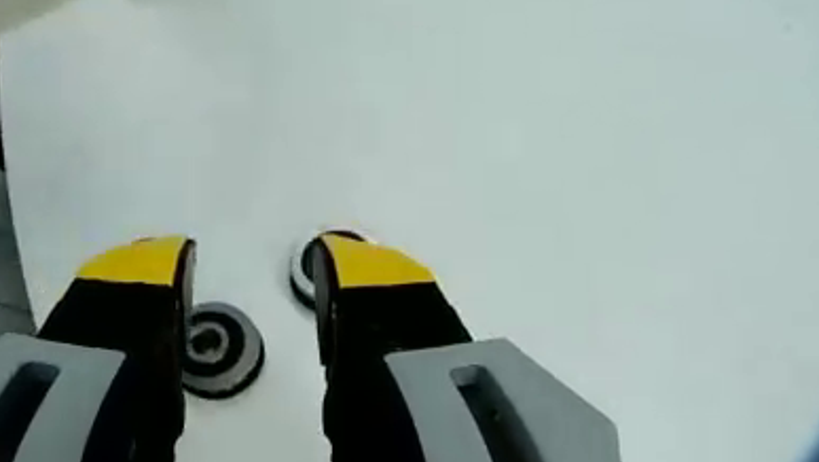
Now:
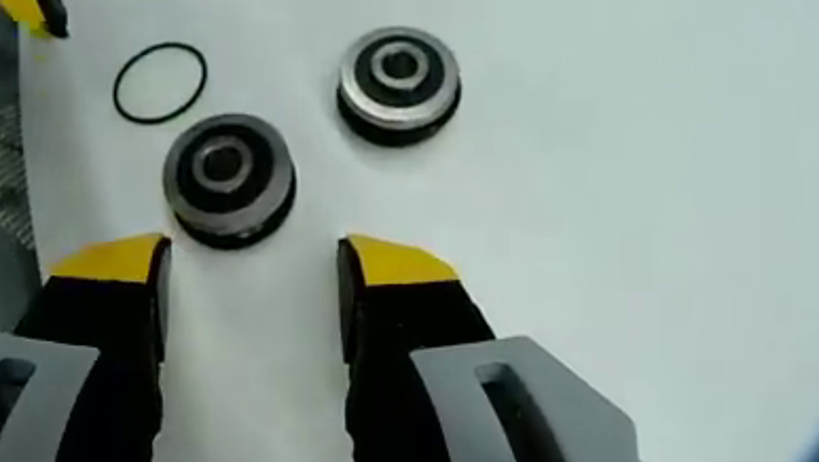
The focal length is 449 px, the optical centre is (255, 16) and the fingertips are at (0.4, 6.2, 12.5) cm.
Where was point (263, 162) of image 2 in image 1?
[237, 337]
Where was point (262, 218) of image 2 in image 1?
[242, 375]
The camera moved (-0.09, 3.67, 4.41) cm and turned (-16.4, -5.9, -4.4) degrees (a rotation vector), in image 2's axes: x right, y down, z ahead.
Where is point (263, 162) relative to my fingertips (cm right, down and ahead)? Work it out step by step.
Same point in image 1: (237, 337)
Lens distortion: too large to triangulate
Depth by eye ≈ 13.2 cm
Right of the camera = (x - centre x) · depth / focal length = (263 - 255) · 13.2 / 449 = 0.2 cm
Down from the camera = (y - centre y) · depth / focal length = (162 - 16) · 13.2 / 449 = 4.3 cm
Offset = (right, down, depth) - fingertips = (0.2, 4.3, 13.2) - (0.4, 6.2, 12.5) = (-0.2, -1.9, 0.7) cm
If I closed now, would that point be between the fingertips? maybe
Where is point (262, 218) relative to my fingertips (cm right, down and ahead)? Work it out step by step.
Same point in image 1: (242, 375)
Lens distortion: too large to triangulate
Depth by eye ≈ 12.2 cm
Right of the camera ≈ 0.2 cm
Down from the camera ≈ 5.9 cm
Offset = (right, down, depth) - fingertips = (0.2, 5.9, 12.2) - (0.4, 6.2, 12.5) = (-0.2, -0.3, -0.3) cm
If I closed now, would that point be between the fingertips? yes
